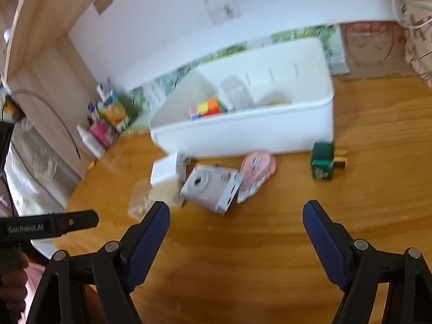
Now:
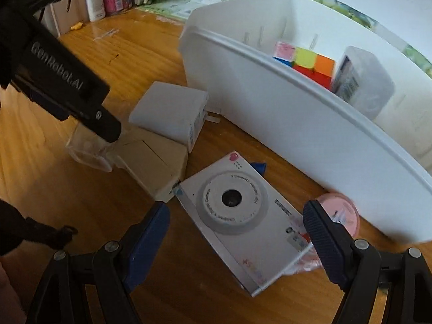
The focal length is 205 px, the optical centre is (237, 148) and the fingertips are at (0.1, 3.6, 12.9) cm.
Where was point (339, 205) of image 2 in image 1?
[255, 156]
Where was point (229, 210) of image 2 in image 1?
[198, 186]
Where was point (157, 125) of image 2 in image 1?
[162, 180]
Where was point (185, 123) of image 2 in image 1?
[172, 170]
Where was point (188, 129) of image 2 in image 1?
[174, 172]
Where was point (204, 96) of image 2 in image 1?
[176, 155]
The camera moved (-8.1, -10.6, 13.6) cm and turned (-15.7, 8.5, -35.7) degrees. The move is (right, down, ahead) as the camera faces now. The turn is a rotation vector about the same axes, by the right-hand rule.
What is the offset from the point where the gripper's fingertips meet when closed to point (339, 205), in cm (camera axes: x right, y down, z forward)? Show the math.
Match in image 1: (255, 156)
Lens distortion: too large to triangulate
Depth ≈ 14.1 cm
Right of the camera ≈ 8.0 cm
Down from the camera ≈ 4.4 cm
From the fingertips = (right, down, depth) − fingertips = (8.0, 4.4, 14.1) − (0.1, 3.6, 12.9) = (7.9, 0.8, 1.2) cm
Between the fingers? no
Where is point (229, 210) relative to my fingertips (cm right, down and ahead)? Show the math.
Match in image 1: (198, 186)
Lens distortion: small
With the camera's turn undone = (198, 186) rotated by (15.7, -8.5, 35.7) degrees = (169, 92)
Parallax in y = 92 − 210 = -118 px
Pixels from centre = 92 − 148 = -56 px
Depth = (focal length × move down − pixels from centre × move ahead) ÷ parallax = (205 × (-10.6) − (-56) × 13.6) ÷ (-118) = (-2173 − (-761.6)) ÷ (-118) = -1411.4 ÷ (-118) = 12.0 cm
Right of the camera = (x − centre x) × depth ÷ focal length = (229 − 237) × 12.0 ÷ 205 = -0.5 cm
Down from the camera = (y − centre y) × depth ÷ focal length = (210 − 148) × 12.0 ÷ 205 = 3.6 cm
From the fingertips = (right, down, depth) − fingertips = (-0.5, 3.6, 12.0) − (0.1, 3.6, 12.9) = (-0.6, 0.0, -0.9) cm
Between the fingers? yes
